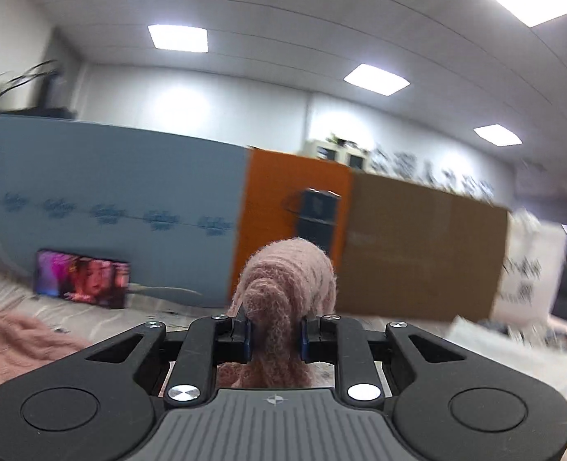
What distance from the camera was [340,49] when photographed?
2.744m

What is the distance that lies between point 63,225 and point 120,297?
146 mm

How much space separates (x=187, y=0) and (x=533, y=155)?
556.4 centimetres

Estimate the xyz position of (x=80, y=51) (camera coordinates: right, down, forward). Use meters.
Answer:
(-2.670, -2.375, 2.844)

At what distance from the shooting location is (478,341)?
0.380 meters

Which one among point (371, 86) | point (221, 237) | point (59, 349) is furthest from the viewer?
point (371, 86)

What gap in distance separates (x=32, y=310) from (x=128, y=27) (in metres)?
3.414

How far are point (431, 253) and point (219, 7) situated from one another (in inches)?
107.94

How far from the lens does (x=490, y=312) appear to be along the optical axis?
583 mm

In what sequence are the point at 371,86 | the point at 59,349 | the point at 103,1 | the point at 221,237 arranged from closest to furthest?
the point at 59,349 → the point at 221,237 → the point at 103,1 → the point at 371,86

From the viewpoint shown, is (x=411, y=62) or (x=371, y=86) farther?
(x=371, y=86)

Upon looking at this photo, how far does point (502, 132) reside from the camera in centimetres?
349.4

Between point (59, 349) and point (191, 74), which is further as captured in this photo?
point (191, 74)

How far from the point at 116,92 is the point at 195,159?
411.8cm

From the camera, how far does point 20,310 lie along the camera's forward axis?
262mm

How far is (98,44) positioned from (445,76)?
4.109m

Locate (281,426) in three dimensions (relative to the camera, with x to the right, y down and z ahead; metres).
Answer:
(0.000, 0.036, 0.048)

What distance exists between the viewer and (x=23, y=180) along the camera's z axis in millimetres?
346

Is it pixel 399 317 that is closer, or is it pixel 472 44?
pixel 399 317

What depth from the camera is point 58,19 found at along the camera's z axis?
1.991 m

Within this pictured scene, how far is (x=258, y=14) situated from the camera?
2266 millimetres

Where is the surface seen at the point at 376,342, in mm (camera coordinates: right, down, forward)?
(27, 33, 83)

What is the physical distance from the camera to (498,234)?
0.574 metres
